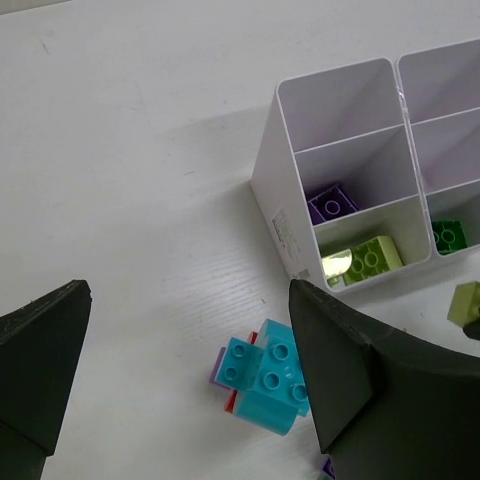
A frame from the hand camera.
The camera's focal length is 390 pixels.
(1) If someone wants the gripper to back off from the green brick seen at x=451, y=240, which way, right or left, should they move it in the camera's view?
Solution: left
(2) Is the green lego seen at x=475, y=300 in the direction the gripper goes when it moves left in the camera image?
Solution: no
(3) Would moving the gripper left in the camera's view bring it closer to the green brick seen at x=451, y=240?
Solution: no
